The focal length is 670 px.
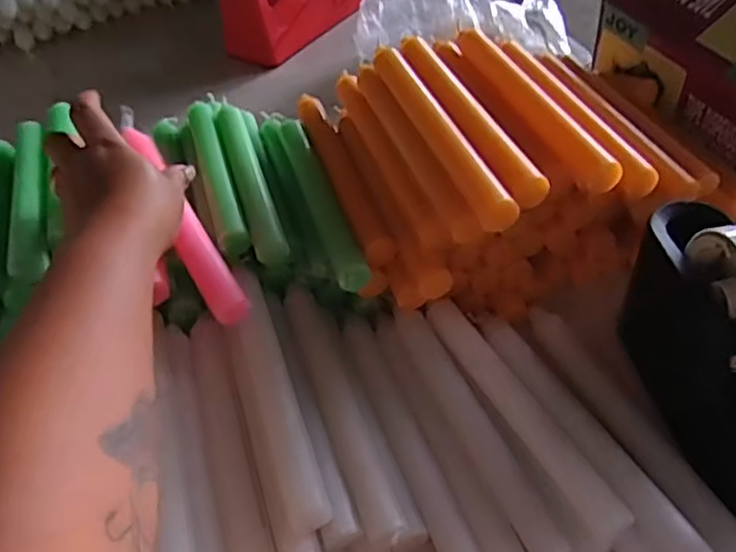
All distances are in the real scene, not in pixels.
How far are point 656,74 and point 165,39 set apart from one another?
0.627 metres

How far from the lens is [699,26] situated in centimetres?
53.6

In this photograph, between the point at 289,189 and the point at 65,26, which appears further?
the point at 65,26

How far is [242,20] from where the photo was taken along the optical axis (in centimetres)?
78.5

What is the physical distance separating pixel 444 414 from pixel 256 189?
223 millimetres

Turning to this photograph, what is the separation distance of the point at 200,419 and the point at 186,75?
0.572 m

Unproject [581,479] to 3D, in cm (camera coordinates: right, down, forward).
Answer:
(11.9, 11.3, 36.5)

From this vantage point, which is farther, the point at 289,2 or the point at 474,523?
the point at 289,2

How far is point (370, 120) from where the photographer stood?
520 mm

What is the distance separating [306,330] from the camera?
463mm

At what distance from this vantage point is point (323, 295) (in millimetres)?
507

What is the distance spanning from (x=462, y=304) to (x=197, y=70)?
54.5cm

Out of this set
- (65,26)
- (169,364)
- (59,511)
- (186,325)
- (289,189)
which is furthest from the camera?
(65,26)

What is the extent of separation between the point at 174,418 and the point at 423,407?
15.1 centimetres

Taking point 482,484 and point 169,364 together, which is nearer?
point 482,484

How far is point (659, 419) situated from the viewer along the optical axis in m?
0.404

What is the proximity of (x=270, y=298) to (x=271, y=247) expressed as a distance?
3.7 cm

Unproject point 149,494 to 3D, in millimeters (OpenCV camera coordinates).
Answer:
(-88, 88, 277)

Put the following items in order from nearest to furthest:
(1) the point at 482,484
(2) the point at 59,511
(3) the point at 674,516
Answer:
(2) the point at 59,511 < (3) the point at 674,516 < (1) the point at 482,484

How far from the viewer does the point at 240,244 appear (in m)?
0.477

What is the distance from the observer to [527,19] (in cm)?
77.3

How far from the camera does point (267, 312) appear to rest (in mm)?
457

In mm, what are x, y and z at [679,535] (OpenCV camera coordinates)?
(161, 134, 335)
